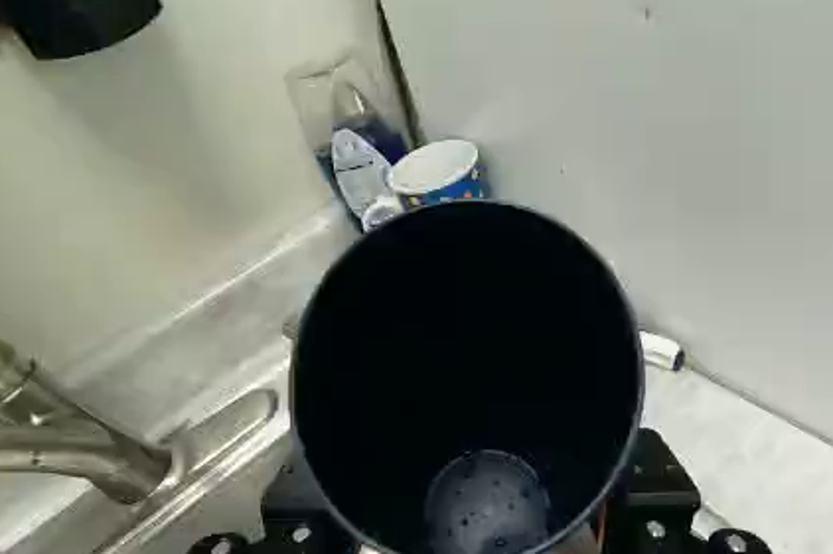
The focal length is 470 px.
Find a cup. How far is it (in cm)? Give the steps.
Position in the image: (445, 170)
Edges: (387, 180), (481, 167)
Size in pixels = √((481 − 387)² + (180 − 167)²) = 95 px
Actual size ≈ 8.9 cm
Distance from the camera = focal length × actual size / size in pixels = 470 × 8.9 / 95 = 44.0 cm
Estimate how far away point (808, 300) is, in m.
0.275
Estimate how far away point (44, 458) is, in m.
0.313
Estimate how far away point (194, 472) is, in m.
0.435
